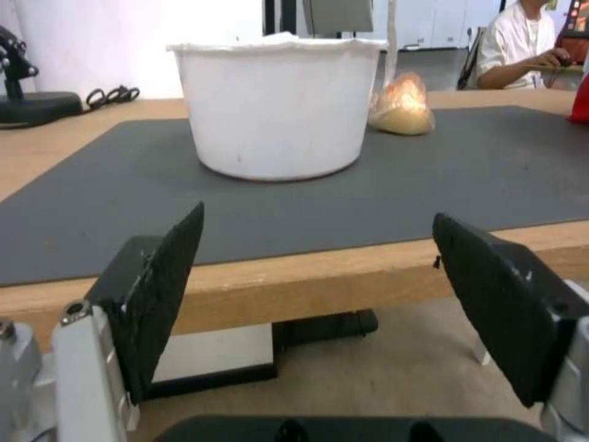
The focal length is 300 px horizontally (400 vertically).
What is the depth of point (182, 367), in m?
1.034
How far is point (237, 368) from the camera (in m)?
1.073
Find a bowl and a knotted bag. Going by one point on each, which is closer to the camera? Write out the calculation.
Bowl: at (276, 110), depth ~ 26.2 cm
Knotted bag: at (402, 107), depth ~ 42.0 cm
Comparison: 26.2 < 42.0
Closer to the camera: bowl
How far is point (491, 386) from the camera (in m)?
1.087
